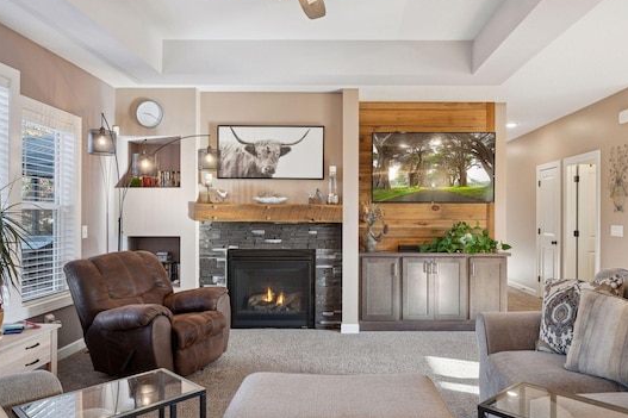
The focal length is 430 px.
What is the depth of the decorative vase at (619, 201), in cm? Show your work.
Endpoints: (618, 187), (618, 212)
True span ≈ 27.8 cm
Span in the image = 212 − 187 = 25 px
Distance = focal length × true span ÷ span in the image = 430 × 27.8 ÷ 25 = 478.2 cm
